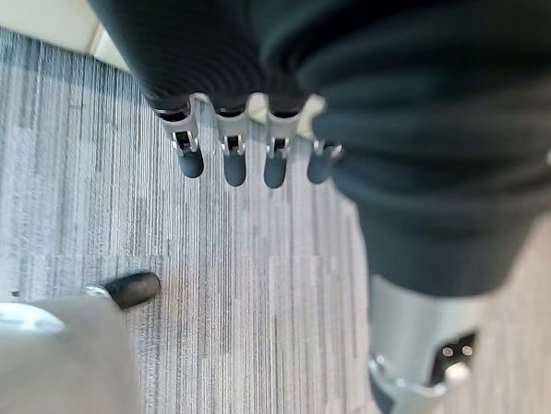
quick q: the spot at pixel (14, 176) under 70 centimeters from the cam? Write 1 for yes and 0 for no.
1
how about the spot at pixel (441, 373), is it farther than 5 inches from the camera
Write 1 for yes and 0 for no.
0
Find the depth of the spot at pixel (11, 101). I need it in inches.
20.2 inches
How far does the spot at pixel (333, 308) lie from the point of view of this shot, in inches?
39.1 inches
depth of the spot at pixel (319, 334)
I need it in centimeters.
93.3 centimeters
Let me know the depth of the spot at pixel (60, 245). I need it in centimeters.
52.8 centimeters
